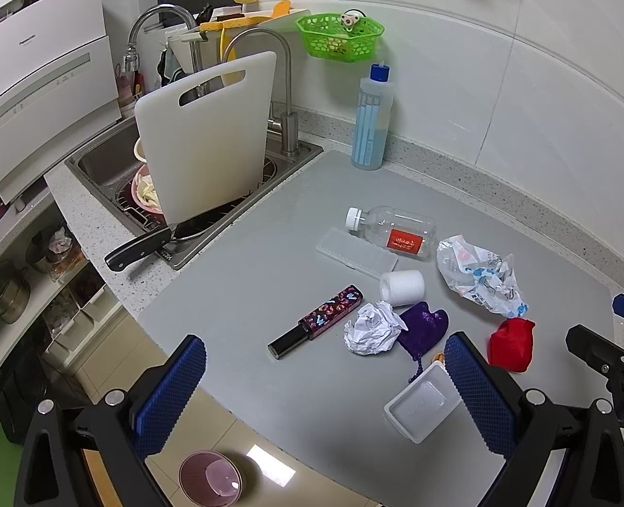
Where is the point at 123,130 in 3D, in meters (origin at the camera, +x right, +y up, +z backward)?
(-0.670, 0.433, -0.783)

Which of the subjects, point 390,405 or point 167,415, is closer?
point 167,415

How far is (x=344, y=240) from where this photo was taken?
41.3cm

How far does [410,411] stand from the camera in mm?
264

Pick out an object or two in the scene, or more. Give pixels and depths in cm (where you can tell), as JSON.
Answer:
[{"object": "knife", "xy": [139, 249], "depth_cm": 36.0}, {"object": "walnut shell", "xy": [438, 356]}, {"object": "cutting board", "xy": [203, 137], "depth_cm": 36.8}]

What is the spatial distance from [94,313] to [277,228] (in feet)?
3.98

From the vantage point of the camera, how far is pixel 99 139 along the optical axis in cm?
73.5

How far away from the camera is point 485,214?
1.560ft

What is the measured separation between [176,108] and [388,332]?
365 mm

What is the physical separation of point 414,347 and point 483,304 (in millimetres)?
99

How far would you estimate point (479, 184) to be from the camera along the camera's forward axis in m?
0.48

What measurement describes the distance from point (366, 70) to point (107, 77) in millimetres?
846

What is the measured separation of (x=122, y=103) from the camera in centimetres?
79.2

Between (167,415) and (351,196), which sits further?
(351,196)

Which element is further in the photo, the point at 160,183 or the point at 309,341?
the point at 160,183

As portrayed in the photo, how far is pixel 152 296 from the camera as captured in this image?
0.35 m

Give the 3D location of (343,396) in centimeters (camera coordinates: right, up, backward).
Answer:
(3.3, -15.4, -27.9)

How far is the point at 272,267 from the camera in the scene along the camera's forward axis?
39.1 centimetres
